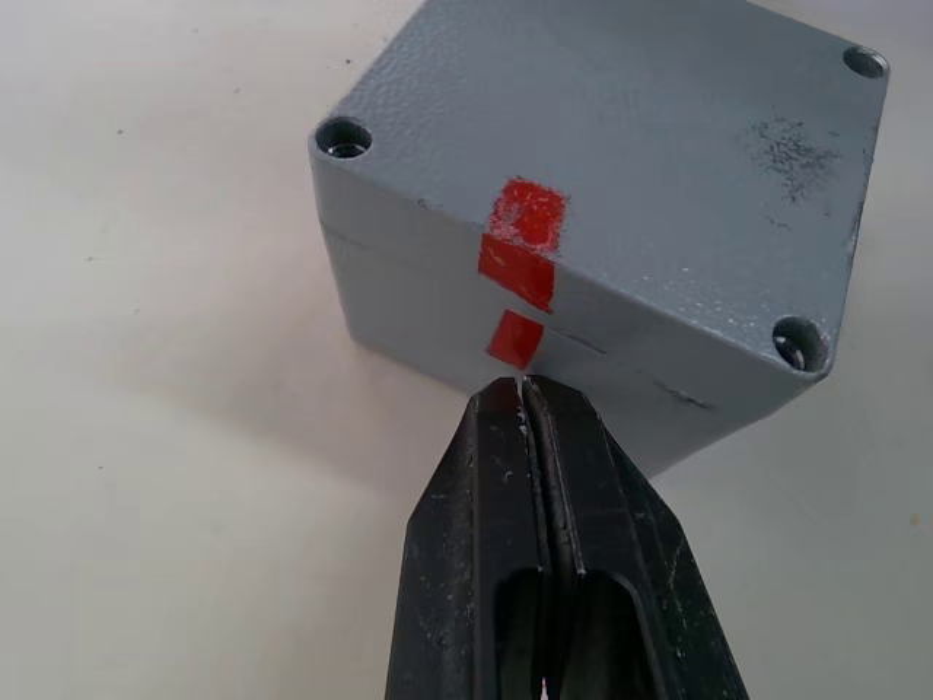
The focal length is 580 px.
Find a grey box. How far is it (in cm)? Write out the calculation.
Position in the image: (701, 131)
Opposite edges: (312, 162), (850, 266)
Apparent size = sqrt((850 - 312)**2 + (266 - 162)**2) = 548 px
Physical size ~ 7.5 cm
Distance = focal length * physical size / apparent size = 580 * 7.5 / 548 = 7.9 cm
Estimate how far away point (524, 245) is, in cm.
7.3
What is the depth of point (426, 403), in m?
0.121
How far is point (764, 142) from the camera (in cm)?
8.8
